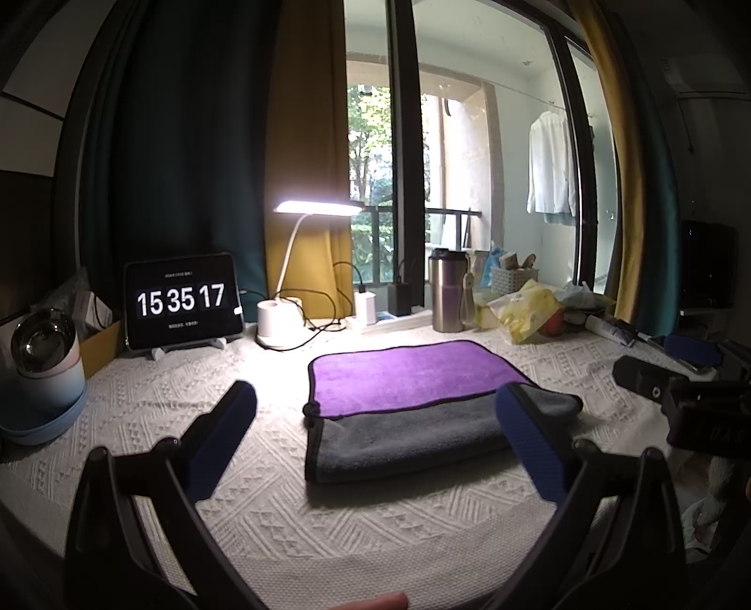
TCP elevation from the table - 13 cm
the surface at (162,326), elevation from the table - 5 cm
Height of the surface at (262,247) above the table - 17 cm
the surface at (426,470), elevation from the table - 0 cm
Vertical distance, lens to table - 20 cm
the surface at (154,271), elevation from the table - 15 cm
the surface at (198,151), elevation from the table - 39 cm
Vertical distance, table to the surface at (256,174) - 32 cm
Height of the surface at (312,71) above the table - 55 cm
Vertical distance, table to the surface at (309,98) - 48 cm
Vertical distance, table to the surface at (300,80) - 53 cm
